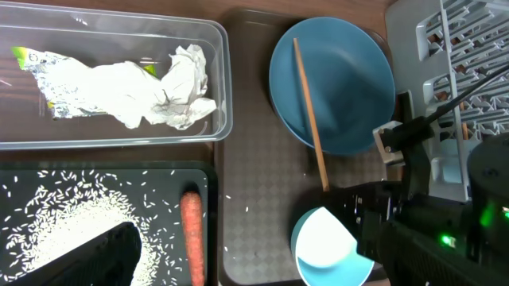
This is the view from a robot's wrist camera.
Query: What is the forward (approach-axis) distance from the jaw tips to the green-and-yellow wrapper at column 32, row 59? Measure in inches.
Result: 8.7 inches.
Query: the move, not forward, that aims the claw at the green-and-yellow wrapper at column 32, row 59? Measure in inches.
Result: 9.6 inches left, 1.3 inches up.
